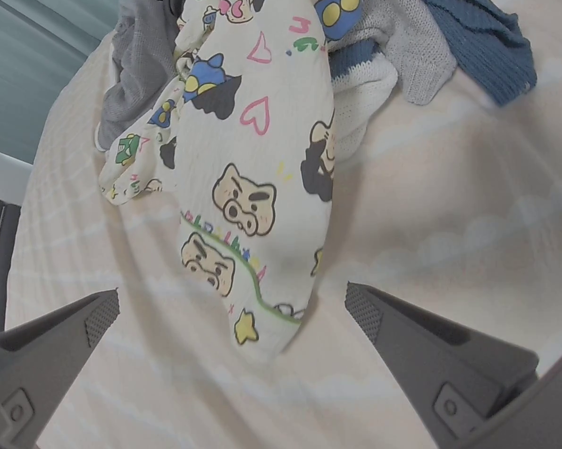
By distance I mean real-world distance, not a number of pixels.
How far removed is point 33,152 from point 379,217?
2.73 m

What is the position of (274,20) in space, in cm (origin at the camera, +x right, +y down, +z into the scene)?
(0.2, -10.8, 10.3)

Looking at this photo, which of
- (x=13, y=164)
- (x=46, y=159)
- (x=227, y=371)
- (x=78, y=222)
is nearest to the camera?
(x=227, y=371)

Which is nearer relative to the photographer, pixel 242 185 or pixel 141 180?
pixel 242 185

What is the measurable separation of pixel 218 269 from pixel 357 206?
10.6 cm

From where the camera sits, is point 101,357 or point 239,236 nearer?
point 239,236

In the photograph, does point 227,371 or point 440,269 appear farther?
point 227,371

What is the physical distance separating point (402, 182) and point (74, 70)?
1.75 m

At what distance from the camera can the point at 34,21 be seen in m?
0.54

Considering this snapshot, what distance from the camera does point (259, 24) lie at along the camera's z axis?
0.363 ft

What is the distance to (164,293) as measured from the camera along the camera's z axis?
21.6 centimetres

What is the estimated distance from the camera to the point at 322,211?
128mm

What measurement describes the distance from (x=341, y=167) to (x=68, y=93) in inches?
47.56

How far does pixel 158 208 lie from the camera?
0.24 m

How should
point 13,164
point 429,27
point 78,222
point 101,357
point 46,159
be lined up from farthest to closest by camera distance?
point 13,164 > point 46,159 > point 78,222 > point 101,357 > point 429,27

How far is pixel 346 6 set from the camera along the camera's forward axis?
4.29 inches

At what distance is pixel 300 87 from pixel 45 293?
23.17 inches

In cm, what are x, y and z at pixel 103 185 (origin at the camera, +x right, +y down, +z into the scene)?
(-25.5, -4.7, 29.1)

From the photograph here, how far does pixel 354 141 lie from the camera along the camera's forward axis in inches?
6.35

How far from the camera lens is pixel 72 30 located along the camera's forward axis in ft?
2.29

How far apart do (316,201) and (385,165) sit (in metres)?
0.06

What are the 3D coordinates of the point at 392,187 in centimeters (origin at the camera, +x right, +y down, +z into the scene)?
(7.1, -2.1, 15.1)

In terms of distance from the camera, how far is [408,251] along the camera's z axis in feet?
0.47
